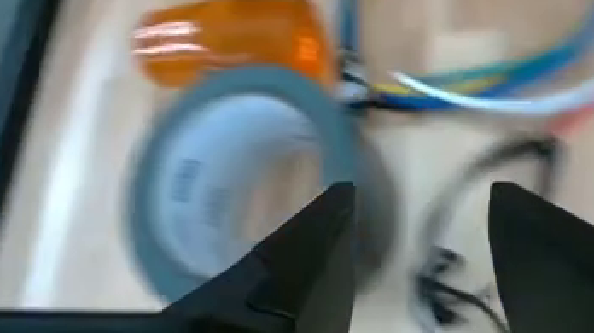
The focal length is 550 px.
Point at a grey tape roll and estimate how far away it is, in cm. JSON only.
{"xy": [256, 113], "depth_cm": 24.3}
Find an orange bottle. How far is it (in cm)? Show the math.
Location: (219, 33)
Edge pixels: (133, 41), (326, 41)
Apparent size = 326 − 133 = 193 px
Physical size ≈ 11.0 cm
Distance from the camera = focal length × physical size / apparent size = 550 × 11.0 / 193 = 31.3 cm
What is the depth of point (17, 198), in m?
0.351
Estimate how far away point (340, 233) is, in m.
0.083
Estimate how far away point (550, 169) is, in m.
0.257
